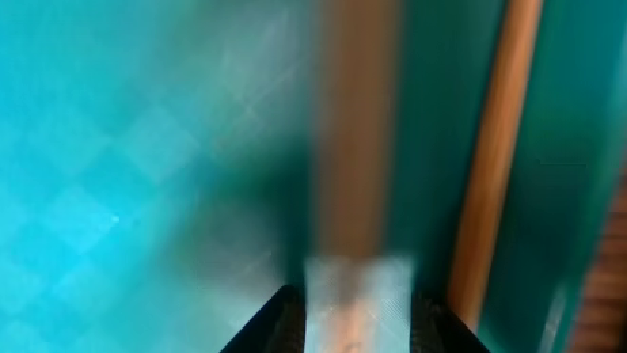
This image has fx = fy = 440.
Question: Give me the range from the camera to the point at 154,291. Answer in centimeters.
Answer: 10.2cm.

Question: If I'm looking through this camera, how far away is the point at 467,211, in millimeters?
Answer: Estimated at 86mm.

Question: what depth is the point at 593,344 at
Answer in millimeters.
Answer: It's about 96mm away.

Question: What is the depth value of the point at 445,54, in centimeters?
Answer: 7.6cm or so.

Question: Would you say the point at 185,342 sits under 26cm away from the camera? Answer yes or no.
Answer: yes

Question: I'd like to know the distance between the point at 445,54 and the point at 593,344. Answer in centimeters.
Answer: Looks like 7.5cm.

